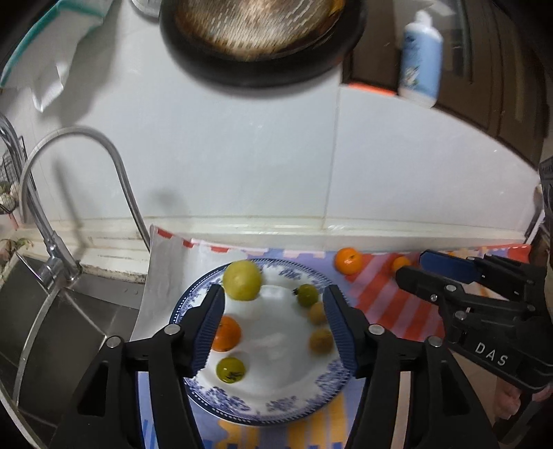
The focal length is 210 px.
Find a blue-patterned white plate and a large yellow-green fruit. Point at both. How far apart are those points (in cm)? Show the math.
Blue-patterned white plate: pixel (287, 382), depth ≈ 17.9 cm
Large yellow-green fruit: pixel (242, 275), depth ≈ 24.3 cm
Gap across the image ≈ 11.5 cm
Depth gap = 24.3 - 17.9 = 6.4 cm
Total distance = sqrt(gap across the image^2 + depth gap^2) = sqrt(11.5^2 + 6.4^2) = 13.2 cm
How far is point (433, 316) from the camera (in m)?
0.227
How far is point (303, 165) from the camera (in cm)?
25.8
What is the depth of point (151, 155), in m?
0.247
